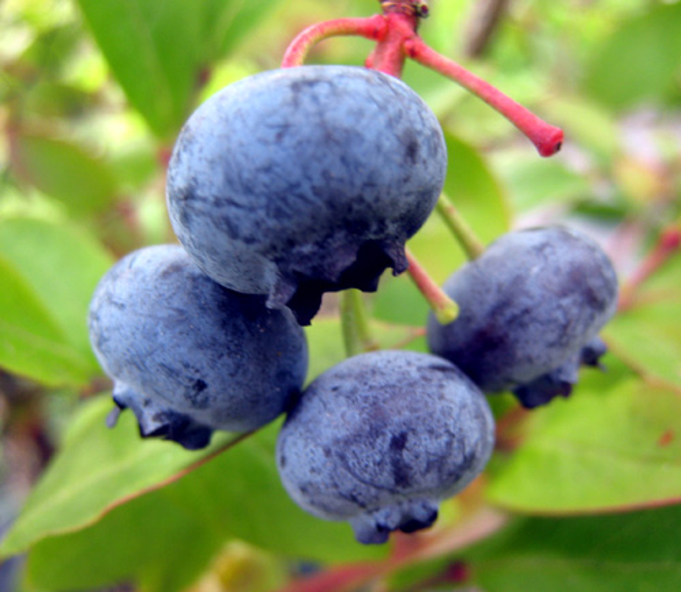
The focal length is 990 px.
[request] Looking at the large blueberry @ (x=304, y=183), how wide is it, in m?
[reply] 0.013 m
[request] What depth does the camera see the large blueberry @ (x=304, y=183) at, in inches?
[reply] 1.7 in
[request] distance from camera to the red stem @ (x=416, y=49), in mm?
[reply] 52 mm
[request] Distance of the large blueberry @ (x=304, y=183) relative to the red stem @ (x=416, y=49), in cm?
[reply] 1.3 cm
